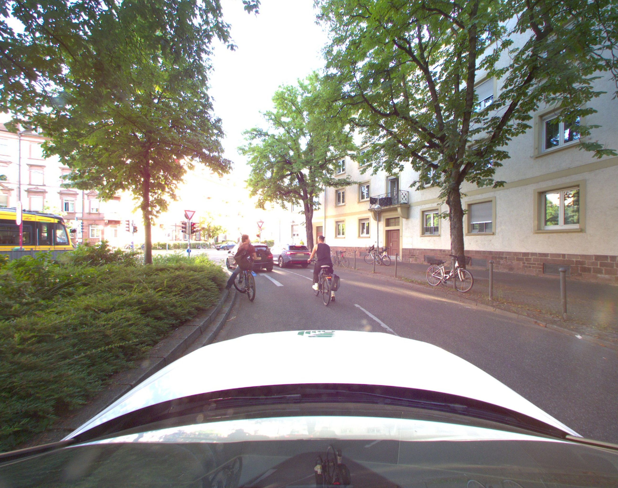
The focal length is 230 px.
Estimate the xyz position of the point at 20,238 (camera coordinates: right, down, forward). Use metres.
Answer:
(-19.97, -0.27, 15.75)

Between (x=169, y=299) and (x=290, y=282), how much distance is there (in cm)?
565

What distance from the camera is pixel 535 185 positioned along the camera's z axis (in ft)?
30.8

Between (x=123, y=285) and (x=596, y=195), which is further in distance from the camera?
(x=596, y=195)

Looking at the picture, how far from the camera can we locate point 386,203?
16.7m

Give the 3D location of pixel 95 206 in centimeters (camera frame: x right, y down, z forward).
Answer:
(-3254, -538, 3461)

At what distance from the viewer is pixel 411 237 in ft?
51.5

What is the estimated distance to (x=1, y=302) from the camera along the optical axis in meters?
2.93

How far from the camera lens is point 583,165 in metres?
8.00

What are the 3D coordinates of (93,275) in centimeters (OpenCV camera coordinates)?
(-444, 65, 466)

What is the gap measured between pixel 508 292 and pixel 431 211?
8633mm

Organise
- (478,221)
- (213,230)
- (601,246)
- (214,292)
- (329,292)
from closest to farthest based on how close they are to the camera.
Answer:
(214,292)
(329,292)
(601,246)
(478,221)
(213,230)

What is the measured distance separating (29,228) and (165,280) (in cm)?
1846

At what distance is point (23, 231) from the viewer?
523 inches

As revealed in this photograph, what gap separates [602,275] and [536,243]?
2131 mm

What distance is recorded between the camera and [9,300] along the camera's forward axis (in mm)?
3068

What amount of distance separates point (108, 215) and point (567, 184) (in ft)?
157

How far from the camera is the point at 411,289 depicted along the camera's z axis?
25.3 ft

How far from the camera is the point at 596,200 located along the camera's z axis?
7706mm

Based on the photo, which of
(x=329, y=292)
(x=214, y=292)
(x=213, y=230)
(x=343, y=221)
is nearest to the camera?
(x=214, y=292)

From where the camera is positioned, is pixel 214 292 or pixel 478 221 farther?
pixel 478 221

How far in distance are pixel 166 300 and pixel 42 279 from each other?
2.78 metres

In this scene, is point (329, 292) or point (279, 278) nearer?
point (329, 292)
